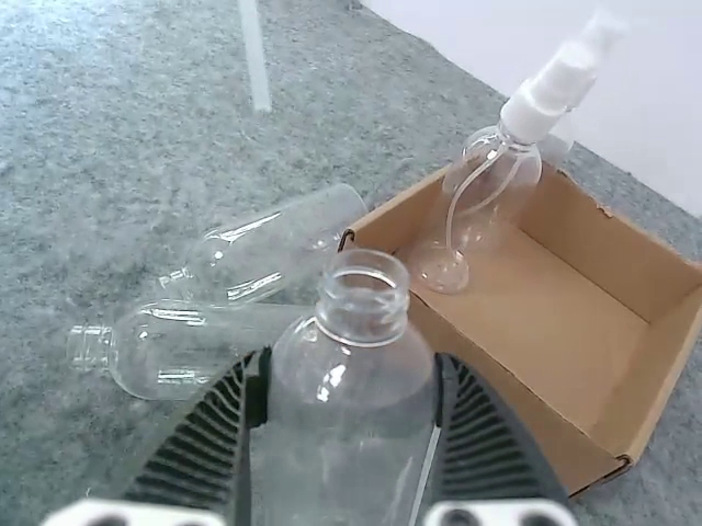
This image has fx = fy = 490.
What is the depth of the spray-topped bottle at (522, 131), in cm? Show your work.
Actual span ≈ 15.0 cm
Endpoints: (424, 282), (584, 38)
Apparent span = √((584 − 424)² + (282 − 38)²) = 292 px
Distance = focal length × actual span / apparent span = 490 × 15.0 / 292 = 25.2 cm
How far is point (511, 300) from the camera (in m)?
0.31
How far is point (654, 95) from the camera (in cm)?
40.4
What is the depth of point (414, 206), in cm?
28.1
